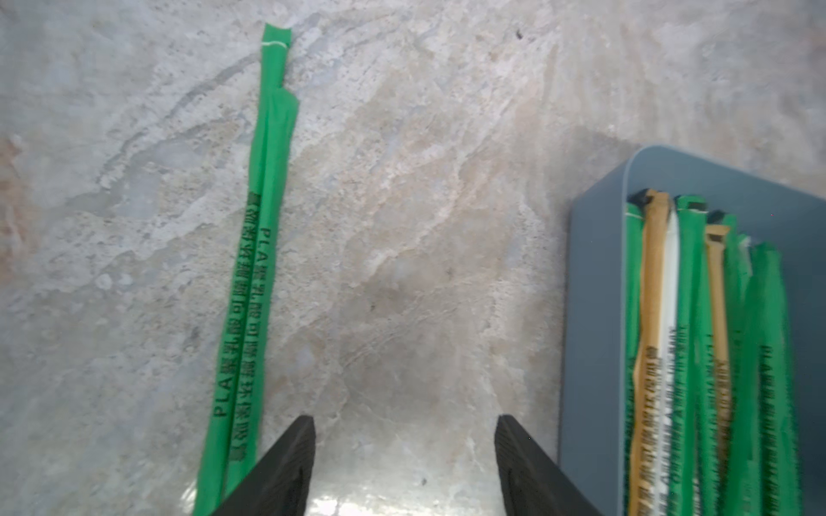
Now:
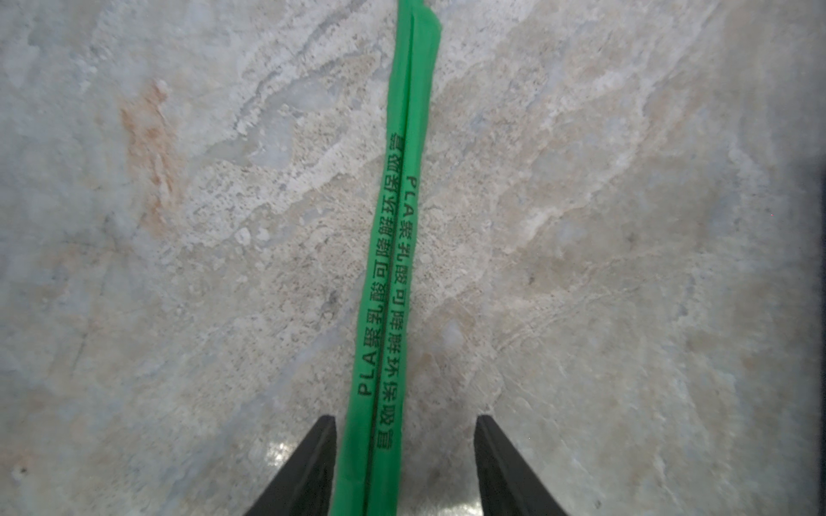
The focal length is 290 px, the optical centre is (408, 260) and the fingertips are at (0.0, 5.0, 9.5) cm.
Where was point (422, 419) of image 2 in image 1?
[277, 431]
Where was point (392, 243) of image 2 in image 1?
[249, 284]
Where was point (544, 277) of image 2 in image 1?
[383, 305]
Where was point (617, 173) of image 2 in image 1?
[439, 222]
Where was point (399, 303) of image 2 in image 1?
[253, 334]
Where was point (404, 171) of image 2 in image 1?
[259, 223]
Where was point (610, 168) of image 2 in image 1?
[434, 218]
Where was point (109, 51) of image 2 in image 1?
out of view
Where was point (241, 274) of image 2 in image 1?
[101, 316]
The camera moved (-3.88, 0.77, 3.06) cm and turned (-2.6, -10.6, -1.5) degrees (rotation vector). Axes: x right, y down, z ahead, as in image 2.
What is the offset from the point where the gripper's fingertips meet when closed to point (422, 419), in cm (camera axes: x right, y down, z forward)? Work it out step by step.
In image 1: (277, 431)
Lens distortion: small
With the camera's turn undone = (277, 431) rotated by (2.6, 10.6, 1.5) degrees = (336, 401)
Parallax in x = 336 - 422 = -86 px
Pixels from centre = 336 - 408 = -72 px
Depth = (focal length × move right - pixels from centre × move ahead) / parallax = (290 × (-3.88) - (-72) × 3.06) / (-86) = (-1125.2 - (-220.32)) / (-86) = -904.88 / (-86) = 10.5 cm
Right of the camera ≈ 0.5 cm
Down from the camera ≈ 5.3 cm
Offset = (right, down, depth) - fingertips = (0.5, 5.3, 10.5) - (0.0, 5.0, 9.5) = (0.5, 0.3, 1.0) cm
Between the fingers? maybe
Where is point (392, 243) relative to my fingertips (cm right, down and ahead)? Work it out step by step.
In image 1: (249, 284)
Lens distortion: small
With the camera's turn undone = (249, 284) rotated by (2.6, 10.6, 1.5) degrees = (313, 266)
Parallax in x = 313 - 392 = -79 px
Pixels from centre = 313 - 408 = -95 px
Depth = (focal length × move right - pixels from centre × move ahead) / parallax = (290 × (-3.88) - (-95) × 3.06) / (-79) = (-1125.2 - (-290.7)) / (-79) = -834.5 / (-79) = 10.6 cm
Right of the camera = (x - centre x) × depth / focal length = (392 - 408) × 10.6 / 290 = -0.6 cm
Down from the camera = (y - centre y) × depth / focal length = (243 - 260) × 10.6 / 290 = -0.6 cm
Offset = (right, down, depth) - fingertips = (-0.6, -0.6, 10.6) - (0.0, 5.0, 9.5) = (-0.6, -5.6, 1.1) cm
Between the fingers? no
